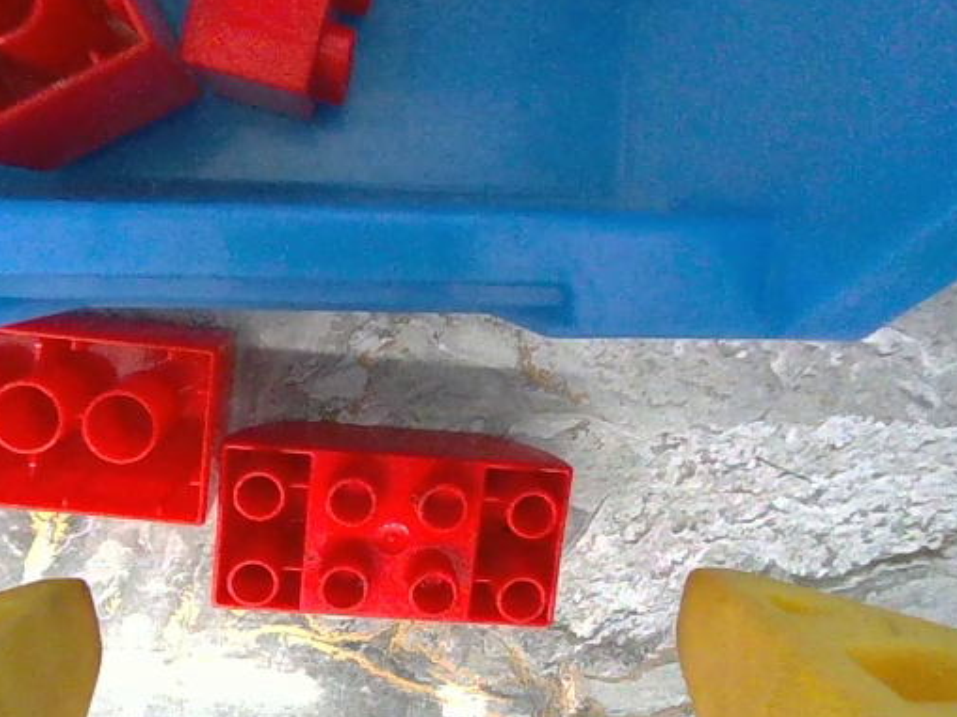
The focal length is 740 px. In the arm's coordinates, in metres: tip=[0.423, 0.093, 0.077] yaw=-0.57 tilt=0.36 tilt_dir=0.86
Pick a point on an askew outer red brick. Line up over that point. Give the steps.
Askew outer red brick: at (398, 524)
Where the gripper would land: (378, 522)
Offset right in the picture ≈ 0.004 m
Offset up in the picture ≈ -0.001 m
Picture right, in the arm's axes = (cos(yaw), sin(yaw)) = (cos(-0.57), sin(-0.57)) = (0.842, -0.540)
Picture up, in the arm's axes = (-sin(yaw), cos(yaw)) = (0.540, 0.842)
Move = offset right * picture right + offset up * picture up = 0.004 * (0.842, -0.540) + (-0.001) * (0.540, 0.842) = (0.003, -0.003) m
Goal = tip + move = (0.423, 0.093) + (0.003, -0.003) = (0.426, 0.090) m
Distance to move = sqrt(0.003^2 + (-0.003)^2) = 0.004 m
Already lined up (within 0.02 m)? 0.004 < 0.02, so yes
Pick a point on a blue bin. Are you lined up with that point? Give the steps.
Blue bin: at (669, 106)
Where the gripper would land: (378, 522)
Offset right in the picture ≈ 0.052 m
Offset up in the picture ≈ 0.070 m
Picture right, in the arm's axes = (cos(yaw), sin(yaw)) = (cos(-0.57), sin(-0.57)) = (0.842, -0.540)
Picture up, in the arm's axes = (-sin(yaw), cos(yaw)) = (0.540, 0.842)
Move = offset right * picture right + offset up * picture up = 0.052 * (0.842, -0.540) + 0.070 * (0.540, 0.842) = (0.082, 0.031) m
Goal = tip + move = (0.423, 0.093) + (0.082, 0.031) = (0.505, 0.124) m
Distance to move = sqrt(0.082^2 + 0.031^2) = 0.088 m
Lined up (within 0.02 m)? 0.088 >= 0.02, so no
